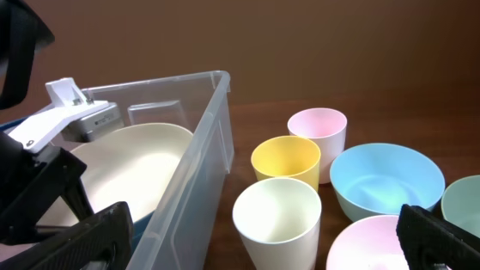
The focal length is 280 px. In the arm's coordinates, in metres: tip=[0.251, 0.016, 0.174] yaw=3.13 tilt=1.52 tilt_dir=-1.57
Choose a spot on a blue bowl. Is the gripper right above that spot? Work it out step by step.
Blue bowl: pixel (386, 176)
Where the gripper would land: below the picture
Error right in the picture ≈ 0.122 m
Error up in the picture ≈ 0.217 m
Picture right, in the arm's axes = (cos(yaw), sin(yaw)) = (cos(3.13), sin(3.13)) = (-1.000, 0.012)
Picture up, in the arm's axes = (-sin(yaw), cos(yaw)) = (-0.012, -1.000)
Move = error right * picture right + error up * picture up = 0.122 * (-1.000, 0.012) + 0.217 * (-0.012, -1.000) = (-0.125, -0.216) m
Goal = tip + move = (0.251, 0.016) + (-0.125, -0.216) = (0.126, -0.200) m
Length of the move = sqrt((-0.125)^2 + (-0.216)^2) = 0.250 m
Lined up (within 0.02 m)? 0.250 >= 0.02, so no
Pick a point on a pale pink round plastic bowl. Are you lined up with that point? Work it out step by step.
Pale pink round plastic bowl: pixel (365, 248)
Where the gripper would land: below the picture
Error right in the picture ≈ 0.064 m
Error up in the picture ≈ 0.105 m
Picture right, in the arm's axes = (cos(yaw), sin(yaw)) = (cos(3.13), sin(3.13)) = (-1.000, 0.012)
Picture up, in the arm's axes = (-sin(yaw), cos(yaw)) = (-0.012, -1.000)
Move = error right * picture right + error up * picture up = 0.064 * (-1.000, 0.012) + 0.105 * (-0.012, -1.000) = (-0.065, -0.104) m
Goal = tip + move = (0.251, 0.016) + (-0.065, -0.104) = (0.186, -0.088) m
Length of the move = sqrt((-0.065)^2 + (-0.104)^2) = 0.123 m
Lined up (within 0.02 m)? 0.123 >= 0.02, so no
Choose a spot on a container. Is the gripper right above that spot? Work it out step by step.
Container: pixel (182, 101)
Where the gripper would land: below the picture
Error right in the picture ≈ -0.168 m
Error up in the picture ≈ 0.350 m
Picture right, in the arm's axes = (cos(yaw), sin(yaw)) = (cos(3.13), sin(3.13)) = (-1.000, 0.012)
Picture up, in the arm's axes = (-sin(yaw), cos(yaw)) = (-0.012, -1.000)
Move = error right * picture right + error up * picture up = -0.168 * (-1.000, 0.012) + 0.350 * (-0.012, -1.000) = (0.164, -0.352) m
Goal = tip + move = (0.251, 0.016) + (0.164, -0.352) = (0.415, -0.336) m
Length of the move = sqrt(0.164^2 + (-0.352)^2) = 0.388 m
Lined up (within 0.02 m)? 0.388 >= 0.02, so no
